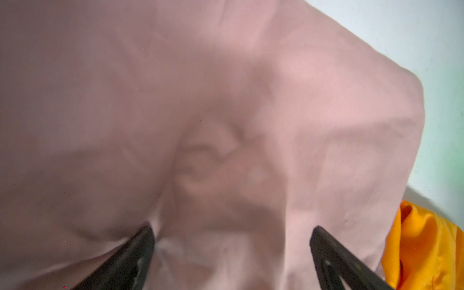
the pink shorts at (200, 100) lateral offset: Left 1.7 centimeters
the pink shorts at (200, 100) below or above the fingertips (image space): Above
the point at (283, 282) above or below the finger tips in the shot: Below
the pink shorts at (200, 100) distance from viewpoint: 10.1 centimeters
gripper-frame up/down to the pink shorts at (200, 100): Up 6.3 centimeters
